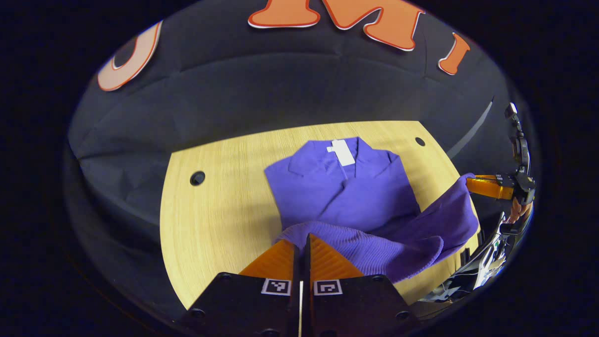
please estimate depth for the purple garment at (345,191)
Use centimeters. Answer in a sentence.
Its depth is about 41.0 centimeters.
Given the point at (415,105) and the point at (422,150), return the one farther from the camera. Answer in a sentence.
It would be the point at (422,150).
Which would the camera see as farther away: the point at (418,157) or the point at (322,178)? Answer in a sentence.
The point at (418,157) lies farther out.
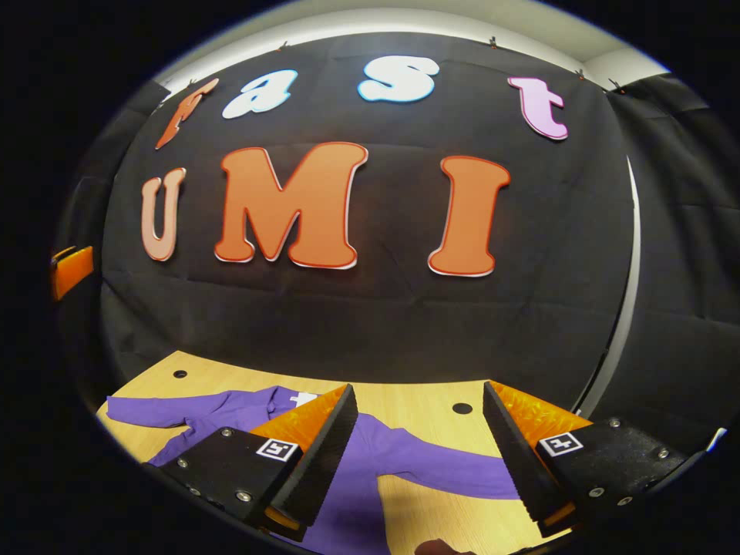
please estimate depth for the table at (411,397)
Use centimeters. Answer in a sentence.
Its depth is about 60.1 centimeters.
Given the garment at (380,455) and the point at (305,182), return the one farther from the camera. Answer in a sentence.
It would be the point at (305,182).
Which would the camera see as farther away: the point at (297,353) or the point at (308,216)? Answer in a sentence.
The point at (297,353) lies farther out.
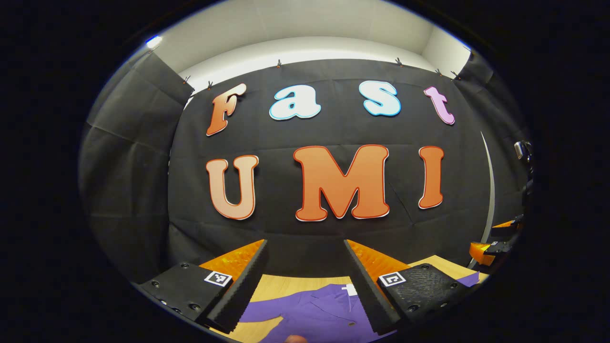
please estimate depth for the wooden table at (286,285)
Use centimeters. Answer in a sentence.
Its depth is about 38.8 centimeters.
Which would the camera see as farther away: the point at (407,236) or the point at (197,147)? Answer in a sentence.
The point at (197,147) lies farther out.
